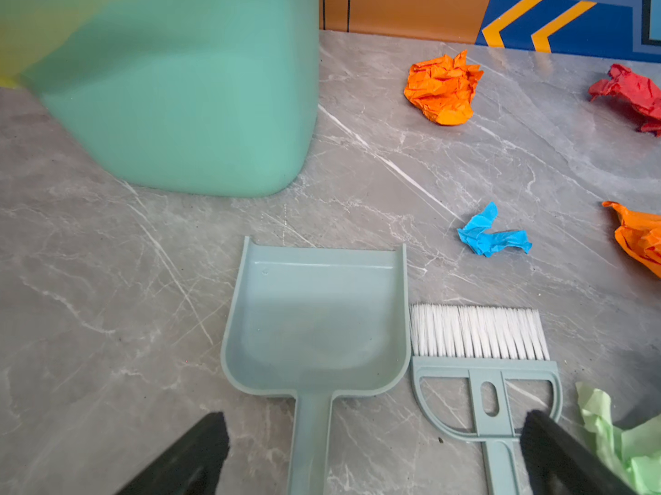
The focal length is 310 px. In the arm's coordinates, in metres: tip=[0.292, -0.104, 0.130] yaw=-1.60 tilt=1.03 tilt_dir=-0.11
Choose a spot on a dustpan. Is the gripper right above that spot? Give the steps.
Dustpan: pixel (313, 327)
Spot straight below the gripper: (348, 447)
Error right in the picture ≈ -0.028 m
Error up in the picture ≈ 0.072 m
Picture right, in the arm's axes = (cos(yaw), sin(yaw)) = (cos(-1.60), sin(-1.60)) = (-0.029, -1.000)
Picture up, in the arm's axes = (-sin(yaw), cos(yaw)) = (1.000, -0.029)
Move = error right · picture right + error up · picture up = -0.028 · (-0.029, -1.000) + 0.072 · (1.000, -0.029) = (0.073, 0.026) m
Goal = tip + move = (0.292, -0.104) + (0.073, 0.026) = (0.365, -0.078) m
Length of the move = √(0.073² + 0.026²) = 0.077 m
Lined up (within 0.02 m)? 0.077 ≥ 0.02, so no
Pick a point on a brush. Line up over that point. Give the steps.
Brush: pixel (479, 360)
Spot straight below the gripper: (348, 447)
Error right in the picture ≈ 0.094 m
Error up in the picture ≈ 0.051 m
Picture right, in the arm's axes = (cos(yaw), sin(yaw)) = (cos(-1.60), sin(-1.60)) = (-0.029, -1.000)
Picture up, in the arm's axes = (-sin(yaw), cos(yaw)) = (1.000, -0.029)
Move = error right · picture right + error up · picture up = 0.094 · (-0.029, -1.000) + 0.051 · (1.000, -0.029) = (0.048, -0.095) m
Goal = tip + move = (0.292, -0.104) + (0.048, -0.095) = (0.340, -0.199) m
Length of the move = √(0.048² + (-0.095)²) = 0.106 m
Lined up before the move (within 0.02 m)? 0.106 ≥ 0.02, so no
